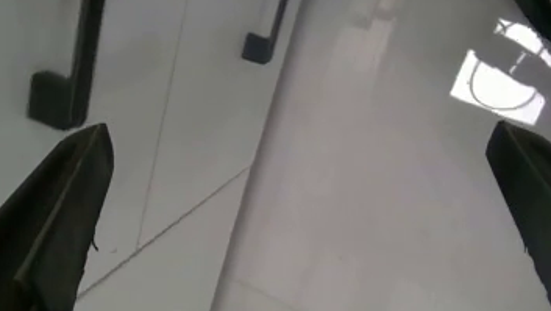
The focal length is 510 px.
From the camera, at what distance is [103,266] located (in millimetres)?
335

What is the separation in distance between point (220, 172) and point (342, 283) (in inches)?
12.22

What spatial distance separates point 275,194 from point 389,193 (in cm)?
15.3

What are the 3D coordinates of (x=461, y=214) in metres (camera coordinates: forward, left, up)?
(0.623, -0.224, -0.073)

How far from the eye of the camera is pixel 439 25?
0.574 meters

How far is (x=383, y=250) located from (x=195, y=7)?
0.451m

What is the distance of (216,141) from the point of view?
434 millimetres

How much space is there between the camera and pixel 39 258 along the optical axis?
0.084 meters

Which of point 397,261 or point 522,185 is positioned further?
point 397,261

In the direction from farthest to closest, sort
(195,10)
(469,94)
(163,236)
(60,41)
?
(469,94)
(163,236)
(195,10)
(60,41)

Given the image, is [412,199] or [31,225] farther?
[412,199]

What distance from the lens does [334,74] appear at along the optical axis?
62.9cm

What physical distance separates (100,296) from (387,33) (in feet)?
1.388

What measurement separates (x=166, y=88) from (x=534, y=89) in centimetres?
42.2

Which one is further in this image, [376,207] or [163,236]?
[376,207]

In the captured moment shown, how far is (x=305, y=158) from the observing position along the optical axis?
67.1 centimetres

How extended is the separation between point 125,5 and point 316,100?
1.343 feet

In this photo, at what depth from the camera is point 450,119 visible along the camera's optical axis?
597 mm

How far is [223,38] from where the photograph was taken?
1.231 feet

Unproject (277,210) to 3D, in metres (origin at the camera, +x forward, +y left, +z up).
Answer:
(0.704, -0.001, -0.076)

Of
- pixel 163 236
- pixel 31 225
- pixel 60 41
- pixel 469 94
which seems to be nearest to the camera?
pixel 31 225

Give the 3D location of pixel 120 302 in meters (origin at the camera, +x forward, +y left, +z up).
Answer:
(0.383, 0.118, -0.112)

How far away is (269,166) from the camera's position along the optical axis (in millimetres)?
693
